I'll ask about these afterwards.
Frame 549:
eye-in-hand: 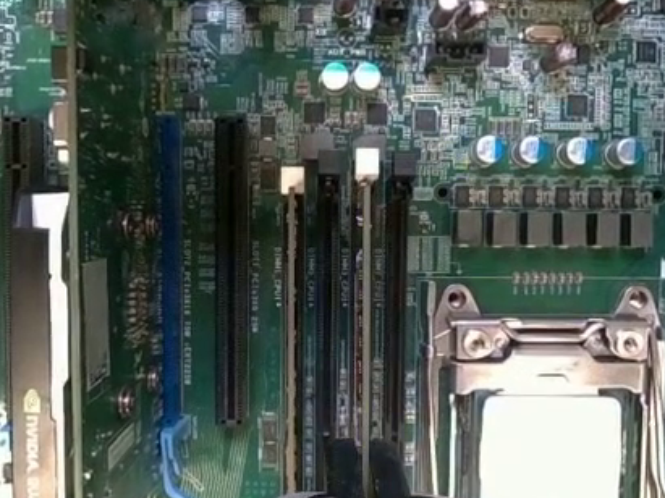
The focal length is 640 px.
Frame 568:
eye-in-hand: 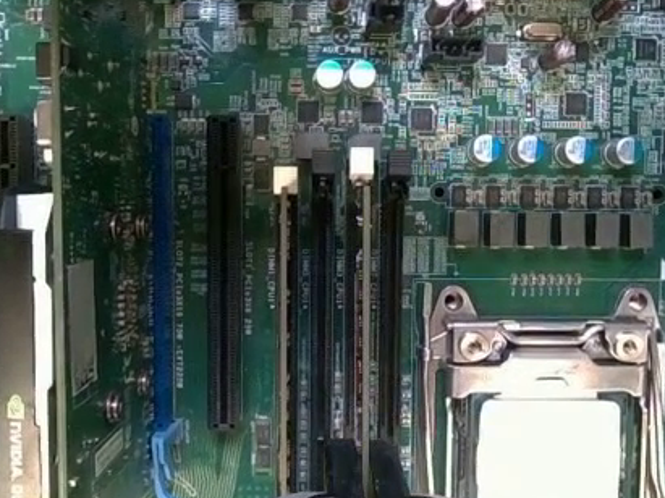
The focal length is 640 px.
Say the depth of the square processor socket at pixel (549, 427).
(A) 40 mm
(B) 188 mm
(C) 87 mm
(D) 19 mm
(B) 188 mm
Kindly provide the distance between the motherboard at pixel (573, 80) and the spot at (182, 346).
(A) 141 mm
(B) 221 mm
(A) 141 mm
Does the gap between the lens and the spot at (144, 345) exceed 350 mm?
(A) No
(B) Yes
(A) No
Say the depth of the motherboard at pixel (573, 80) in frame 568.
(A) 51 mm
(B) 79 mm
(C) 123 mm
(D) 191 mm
(D) 191 mm
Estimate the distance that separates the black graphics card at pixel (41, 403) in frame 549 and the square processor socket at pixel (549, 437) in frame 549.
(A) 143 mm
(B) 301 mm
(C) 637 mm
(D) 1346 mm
(A) 143 mm
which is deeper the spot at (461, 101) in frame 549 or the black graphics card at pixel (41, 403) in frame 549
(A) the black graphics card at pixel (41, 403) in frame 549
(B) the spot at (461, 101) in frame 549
(B) the spot at (461, 101) in frame 549
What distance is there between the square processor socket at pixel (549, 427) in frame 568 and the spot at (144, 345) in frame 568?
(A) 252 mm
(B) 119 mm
(B) 119 mm
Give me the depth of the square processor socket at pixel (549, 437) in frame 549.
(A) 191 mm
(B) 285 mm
(A) 191 mm
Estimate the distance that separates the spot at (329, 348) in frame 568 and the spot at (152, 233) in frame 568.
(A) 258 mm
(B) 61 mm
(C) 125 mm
(B) 61 mm
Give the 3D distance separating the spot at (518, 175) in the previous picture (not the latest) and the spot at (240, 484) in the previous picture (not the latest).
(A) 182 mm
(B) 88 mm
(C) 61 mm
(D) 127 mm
(D) 127 mm
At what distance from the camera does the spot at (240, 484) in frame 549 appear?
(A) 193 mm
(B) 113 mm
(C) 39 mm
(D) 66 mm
(A) 193 mm
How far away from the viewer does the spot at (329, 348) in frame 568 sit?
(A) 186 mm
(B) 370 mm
(A) 186 mm
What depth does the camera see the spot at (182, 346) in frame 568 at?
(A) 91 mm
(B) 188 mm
(B) 188 mm
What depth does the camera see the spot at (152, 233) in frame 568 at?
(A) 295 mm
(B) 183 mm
(B) 183 mm
